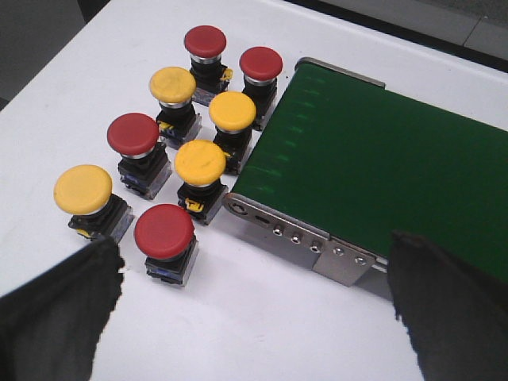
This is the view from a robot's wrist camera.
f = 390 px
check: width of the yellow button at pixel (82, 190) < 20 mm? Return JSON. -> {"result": false}
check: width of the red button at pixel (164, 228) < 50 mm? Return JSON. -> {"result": true}
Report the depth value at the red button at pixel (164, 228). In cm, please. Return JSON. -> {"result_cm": 25.8}
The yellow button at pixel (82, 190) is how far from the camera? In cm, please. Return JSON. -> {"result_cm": 26.7}
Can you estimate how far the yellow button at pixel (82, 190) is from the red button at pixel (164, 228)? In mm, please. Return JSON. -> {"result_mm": 64}
